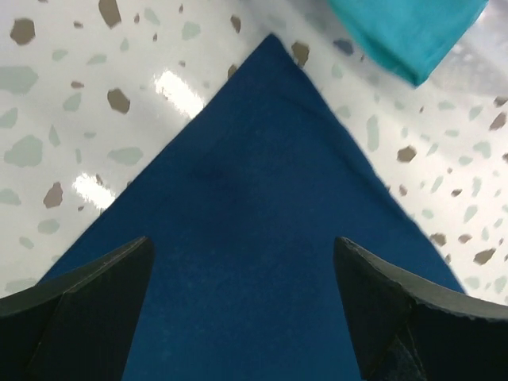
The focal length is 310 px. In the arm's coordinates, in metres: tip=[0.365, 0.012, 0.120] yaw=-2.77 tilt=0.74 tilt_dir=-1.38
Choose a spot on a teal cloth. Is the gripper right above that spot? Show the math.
Teal cloth: pixel (405, 32)
Going straight down, the gripper lands at: (225, 208)
Error right in the image ≈ 0.077 m
Error up in the image ≈ 0.101 m
Image right, in the arm's axes = (cos(yaw), sin(yaw)) = (cos(-2.77), sin(-2.77)) = (-0.932, -0.363)
Image up, in the arm's axes = (-sin(yaw), cos(yaw)) = (0.363, -0.932)
Move = error right * image right + error up * image up = 0.077 * (-0.932, -0.363) + 0.101 * (0.363, -0.932) = (-0.035, -0.122) m
Goal = tip + move = (0.365, 0.012) + (-0.035, -0.122) = (0.330, -0.110) m
Length of the move = sqrt((-0.035)^2 + (-0.122)^2) = 0.127 m
Lined up (within 0.02 m)? 0.127 >= 0.02, so no
